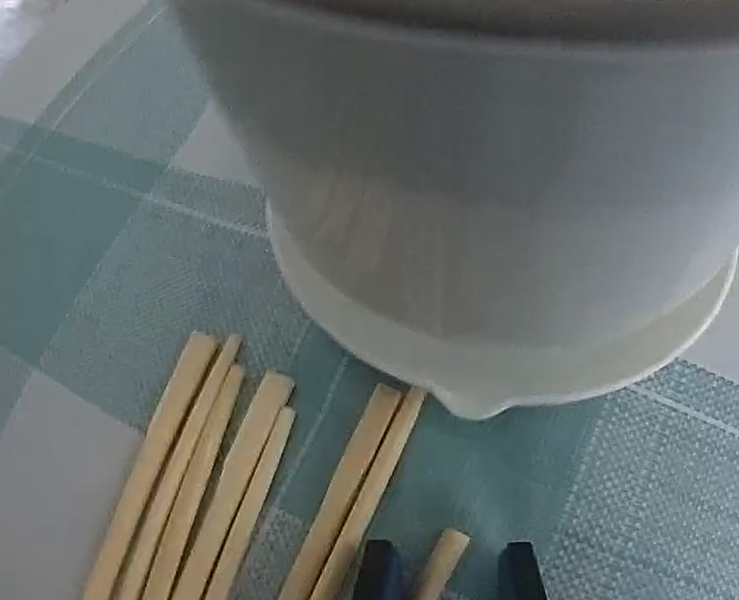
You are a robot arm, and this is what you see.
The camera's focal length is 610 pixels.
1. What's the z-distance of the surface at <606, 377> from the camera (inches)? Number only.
4.7
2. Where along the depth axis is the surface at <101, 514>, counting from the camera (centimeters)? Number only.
13.4
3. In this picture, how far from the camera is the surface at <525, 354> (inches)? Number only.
4.7
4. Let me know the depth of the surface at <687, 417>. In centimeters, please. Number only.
12.8
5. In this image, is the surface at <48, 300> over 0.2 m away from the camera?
no
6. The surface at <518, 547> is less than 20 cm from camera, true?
yes
